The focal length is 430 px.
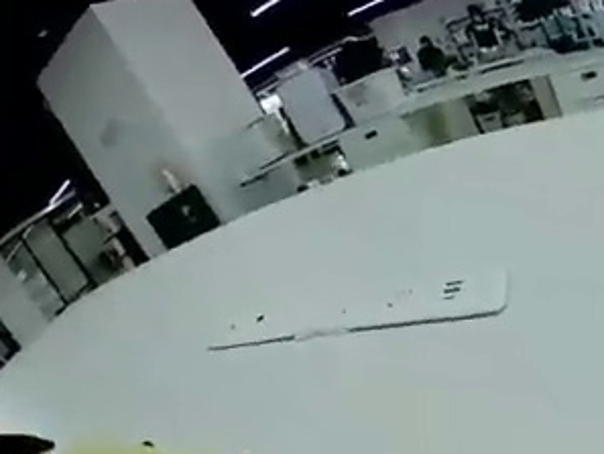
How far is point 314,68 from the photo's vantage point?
7.646 ft

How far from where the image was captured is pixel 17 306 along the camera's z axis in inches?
186.63

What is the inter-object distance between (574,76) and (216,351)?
2010 mm

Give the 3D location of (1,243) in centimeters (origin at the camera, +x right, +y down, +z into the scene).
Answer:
(-405.3, -8.8, 488.0)

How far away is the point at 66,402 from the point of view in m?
0.521

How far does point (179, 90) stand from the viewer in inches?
112.99

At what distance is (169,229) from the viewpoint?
2781 millimetres

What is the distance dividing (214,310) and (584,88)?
6.393 ft

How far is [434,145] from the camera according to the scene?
2442 millimetres

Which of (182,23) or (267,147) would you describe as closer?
(267,147)

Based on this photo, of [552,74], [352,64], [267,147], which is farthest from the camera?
[352,64]

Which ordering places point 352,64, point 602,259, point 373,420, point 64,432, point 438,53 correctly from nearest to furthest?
point 373,420, point 602,259, point 64,432, point 352,64, point 438,53

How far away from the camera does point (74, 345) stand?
869 mm

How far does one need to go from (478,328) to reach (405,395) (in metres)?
0.068

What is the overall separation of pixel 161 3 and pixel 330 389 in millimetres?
3543

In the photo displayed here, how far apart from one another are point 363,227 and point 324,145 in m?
1.871

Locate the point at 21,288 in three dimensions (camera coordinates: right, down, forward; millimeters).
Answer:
(-3758, 566, 4894)

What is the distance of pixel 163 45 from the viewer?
2886mm

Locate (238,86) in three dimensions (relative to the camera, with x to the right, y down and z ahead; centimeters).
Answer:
(-47.6, -116.4, 334.2)

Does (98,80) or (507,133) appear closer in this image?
(507,133)

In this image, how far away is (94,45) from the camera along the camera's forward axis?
104.38 inches

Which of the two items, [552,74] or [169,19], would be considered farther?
[169,19]

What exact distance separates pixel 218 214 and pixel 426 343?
8.710 feet
